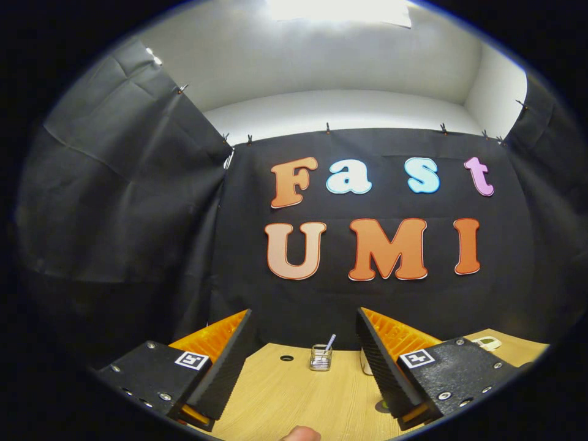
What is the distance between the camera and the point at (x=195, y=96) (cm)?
176.3 centimeters
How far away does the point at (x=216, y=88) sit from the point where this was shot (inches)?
67.3 inches
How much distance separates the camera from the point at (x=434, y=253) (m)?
0.699 meters
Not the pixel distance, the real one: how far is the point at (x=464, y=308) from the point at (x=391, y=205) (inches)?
26.5 inches
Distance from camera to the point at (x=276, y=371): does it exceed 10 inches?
yes
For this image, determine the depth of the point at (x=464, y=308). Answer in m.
0.557 meters
